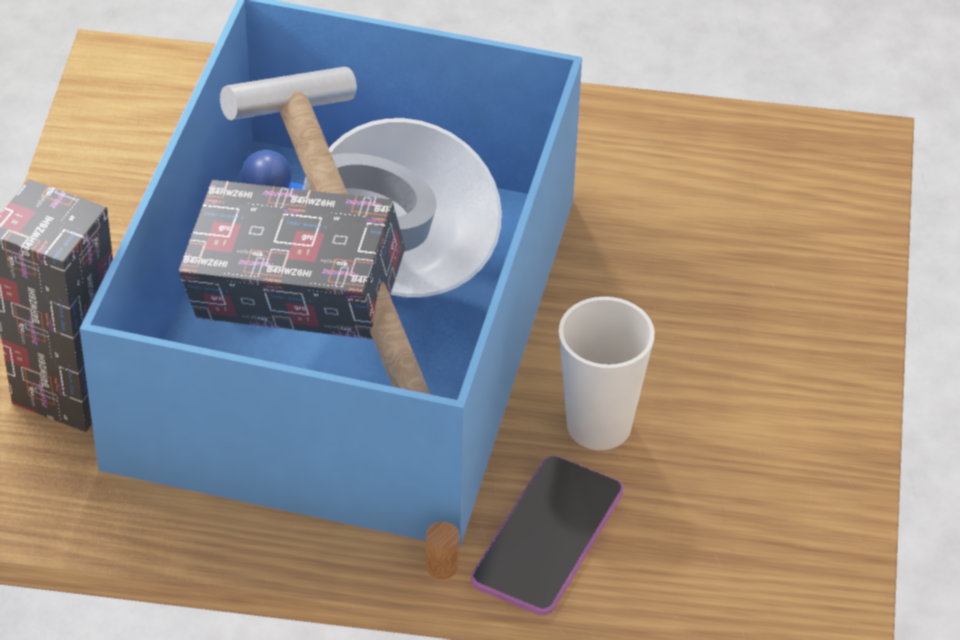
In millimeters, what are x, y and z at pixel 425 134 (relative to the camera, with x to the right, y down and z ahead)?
(-46, -156, 2288)

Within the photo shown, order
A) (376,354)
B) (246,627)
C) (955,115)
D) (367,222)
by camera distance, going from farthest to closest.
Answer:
1. (955,115)
2. (246,627)
3. (376,354)
4. (367,222)

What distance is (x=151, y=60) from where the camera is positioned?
2518 millimetres

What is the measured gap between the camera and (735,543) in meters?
2.152

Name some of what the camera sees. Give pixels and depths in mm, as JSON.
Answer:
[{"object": "box", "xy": [291, 258], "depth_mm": 2093}, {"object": "cup", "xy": [603, 368], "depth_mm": 2123}]

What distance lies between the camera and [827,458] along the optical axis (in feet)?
7.260

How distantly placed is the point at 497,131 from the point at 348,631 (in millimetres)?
1050

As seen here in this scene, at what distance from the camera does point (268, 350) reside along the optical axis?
227.6 cm

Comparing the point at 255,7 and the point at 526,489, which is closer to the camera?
the point at 526,489

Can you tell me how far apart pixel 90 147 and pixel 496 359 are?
0.507 meters

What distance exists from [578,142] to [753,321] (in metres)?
0.259

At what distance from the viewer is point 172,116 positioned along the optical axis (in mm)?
2468

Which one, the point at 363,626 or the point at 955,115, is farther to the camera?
the point at 955,115

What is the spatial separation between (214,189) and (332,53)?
248mm

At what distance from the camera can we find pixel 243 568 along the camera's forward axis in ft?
6.975

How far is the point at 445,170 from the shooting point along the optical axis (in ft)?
7.537

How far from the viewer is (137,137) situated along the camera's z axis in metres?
2.449

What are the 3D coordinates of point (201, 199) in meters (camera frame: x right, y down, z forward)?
(-0.236, -0.102, 2.312)
